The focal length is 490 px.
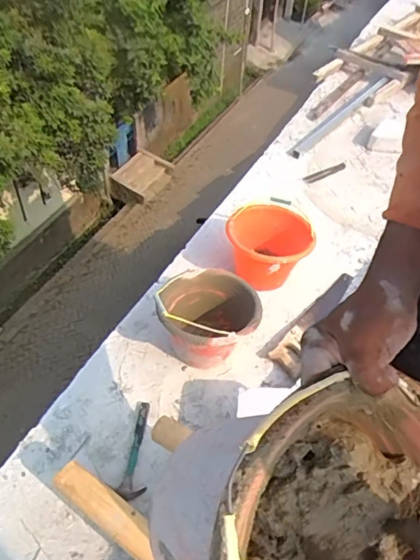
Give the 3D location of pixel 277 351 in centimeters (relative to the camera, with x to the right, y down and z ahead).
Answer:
(20.3, 21.8, 146.9)

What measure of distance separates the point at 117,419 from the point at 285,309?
655 millimetres

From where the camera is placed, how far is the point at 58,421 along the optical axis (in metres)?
1.287

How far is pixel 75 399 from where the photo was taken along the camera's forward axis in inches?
52.29

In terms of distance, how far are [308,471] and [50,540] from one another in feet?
2.999

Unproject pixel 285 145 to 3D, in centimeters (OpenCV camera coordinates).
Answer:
(33.9, -59.7, 225.2)

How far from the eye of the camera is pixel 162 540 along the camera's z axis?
403mm

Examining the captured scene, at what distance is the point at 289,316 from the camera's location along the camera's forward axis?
1596mm

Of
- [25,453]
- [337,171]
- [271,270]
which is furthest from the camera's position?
[337,171]

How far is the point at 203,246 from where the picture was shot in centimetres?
175.5

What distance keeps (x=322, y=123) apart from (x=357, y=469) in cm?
225.1

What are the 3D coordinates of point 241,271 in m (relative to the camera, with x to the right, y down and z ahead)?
(0.102, -0.026, 1.571)

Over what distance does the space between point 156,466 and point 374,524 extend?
0.867 m

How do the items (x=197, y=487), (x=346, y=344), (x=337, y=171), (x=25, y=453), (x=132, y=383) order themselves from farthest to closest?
(x=337, y=171)
(x=132, y=383)
(x=25, y=453)
(x=197, y=487)
(x=346, y=344)

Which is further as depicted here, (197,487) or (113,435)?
(113,435)

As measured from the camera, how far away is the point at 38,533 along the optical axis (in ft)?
3.561

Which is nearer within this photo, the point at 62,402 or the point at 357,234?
the point at 62,402

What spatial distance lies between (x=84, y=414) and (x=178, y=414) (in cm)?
25.5

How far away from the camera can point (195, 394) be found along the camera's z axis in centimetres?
136.9

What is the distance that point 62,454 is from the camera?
1.229m

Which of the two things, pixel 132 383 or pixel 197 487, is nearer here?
pixel 197 487

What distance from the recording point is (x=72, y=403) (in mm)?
1319
